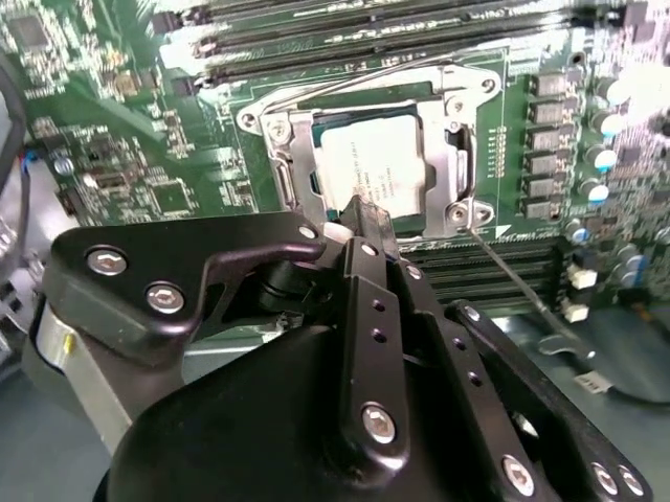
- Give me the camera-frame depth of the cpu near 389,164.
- About 16.7 centimetres.
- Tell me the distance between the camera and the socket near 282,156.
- About 17.3 centimetres.
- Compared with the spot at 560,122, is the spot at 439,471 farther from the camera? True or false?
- False.
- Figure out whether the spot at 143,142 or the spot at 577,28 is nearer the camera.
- The spot at 577,28.
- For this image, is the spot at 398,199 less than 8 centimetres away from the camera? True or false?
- False.
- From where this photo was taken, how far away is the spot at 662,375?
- About 17.6 centimetres.
